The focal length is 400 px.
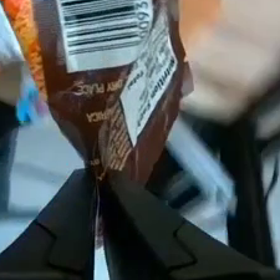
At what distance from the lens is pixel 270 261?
0.380 m

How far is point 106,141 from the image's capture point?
104 mm

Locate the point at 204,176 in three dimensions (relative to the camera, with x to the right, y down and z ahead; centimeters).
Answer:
(6.4, 3.6, 43.7)

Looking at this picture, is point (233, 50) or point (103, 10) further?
point (233, 50)

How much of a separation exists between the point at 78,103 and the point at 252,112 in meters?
0.376

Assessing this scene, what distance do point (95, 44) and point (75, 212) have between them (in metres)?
0.041

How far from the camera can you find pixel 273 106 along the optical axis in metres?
0.434

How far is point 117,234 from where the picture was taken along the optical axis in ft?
0.299

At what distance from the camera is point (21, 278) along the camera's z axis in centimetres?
3.5

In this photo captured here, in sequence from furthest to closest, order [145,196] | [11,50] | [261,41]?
[261,41] > [11,50] > [145,196]

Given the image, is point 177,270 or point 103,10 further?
point 103,10

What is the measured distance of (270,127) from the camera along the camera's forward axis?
0.456m

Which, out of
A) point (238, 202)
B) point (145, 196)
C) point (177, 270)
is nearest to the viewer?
point (177, 270)

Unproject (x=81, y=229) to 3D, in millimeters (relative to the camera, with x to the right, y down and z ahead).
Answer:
(-11, 16, 73)

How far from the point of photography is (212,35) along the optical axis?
37.8cm

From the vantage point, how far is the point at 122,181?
9.9cm

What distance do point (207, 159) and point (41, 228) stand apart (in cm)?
37.7

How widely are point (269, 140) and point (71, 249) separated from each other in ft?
1.400

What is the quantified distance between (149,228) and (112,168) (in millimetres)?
32

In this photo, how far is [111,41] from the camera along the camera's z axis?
0.322 ft

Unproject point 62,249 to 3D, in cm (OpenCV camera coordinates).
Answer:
(-1.3, 1.8, 6.5)

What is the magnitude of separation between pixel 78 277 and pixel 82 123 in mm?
48

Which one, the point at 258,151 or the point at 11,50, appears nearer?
the point at 11,50
